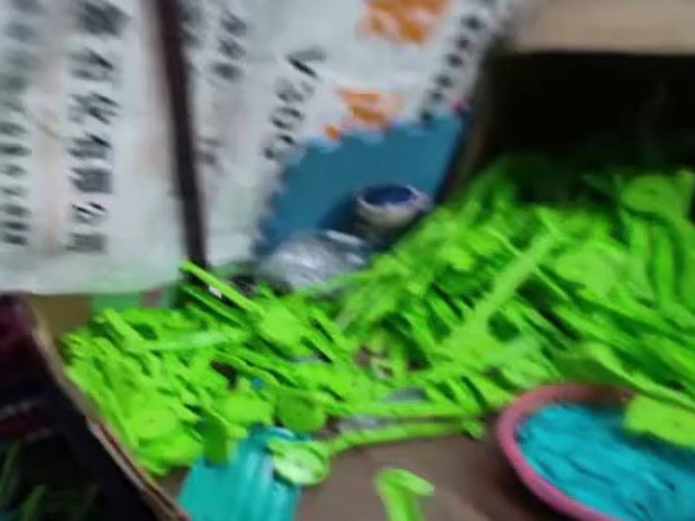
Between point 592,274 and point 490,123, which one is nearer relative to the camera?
point 592,274

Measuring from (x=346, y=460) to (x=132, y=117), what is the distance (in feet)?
1.45

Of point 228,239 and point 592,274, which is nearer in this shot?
point 592,274

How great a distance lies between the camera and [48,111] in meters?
0.40

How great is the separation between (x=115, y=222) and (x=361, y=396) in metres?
0.34

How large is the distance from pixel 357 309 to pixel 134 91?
37.7 cm

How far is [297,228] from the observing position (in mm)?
675

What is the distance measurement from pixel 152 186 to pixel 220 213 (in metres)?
0.12

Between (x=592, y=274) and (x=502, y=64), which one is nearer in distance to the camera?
(x=592, y=274)

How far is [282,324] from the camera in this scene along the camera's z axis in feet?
1.87

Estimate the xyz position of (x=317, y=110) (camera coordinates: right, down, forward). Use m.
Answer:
(-0.036, -0.197, 0.580)

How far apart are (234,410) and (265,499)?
10.5cm

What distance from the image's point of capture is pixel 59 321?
655 mm

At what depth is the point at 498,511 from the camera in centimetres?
43.0

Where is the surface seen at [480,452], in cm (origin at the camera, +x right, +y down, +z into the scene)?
(12.2, 23.7, 50.0)

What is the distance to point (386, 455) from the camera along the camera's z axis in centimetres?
47.6

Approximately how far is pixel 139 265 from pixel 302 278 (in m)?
0.21

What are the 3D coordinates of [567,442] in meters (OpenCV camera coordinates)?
(0.177, 0.200, 0.458)

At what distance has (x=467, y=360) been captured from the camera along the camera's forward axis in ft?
1.79

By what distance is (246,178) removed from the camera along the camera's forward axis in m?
0.61

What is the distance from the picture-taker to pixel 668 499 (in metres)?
0.42
